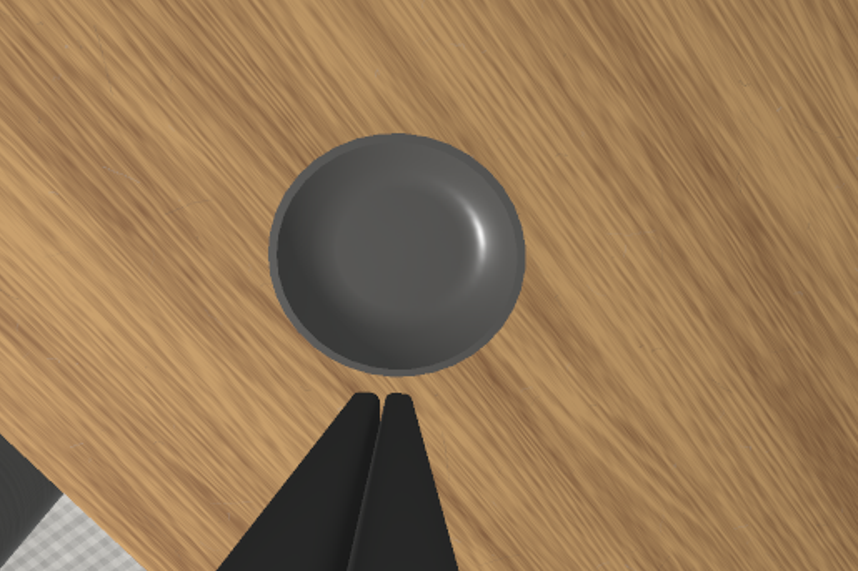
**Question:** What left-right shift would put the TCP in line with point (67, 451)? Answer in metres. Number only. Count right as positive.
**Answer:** -0.146

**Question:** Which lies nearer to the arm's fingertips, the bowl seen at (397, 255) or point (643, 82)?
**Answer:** bowl seen at (397, 255)

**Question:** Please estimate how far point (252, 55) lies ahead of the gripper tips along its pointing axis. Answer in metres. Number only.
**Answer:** 0.115

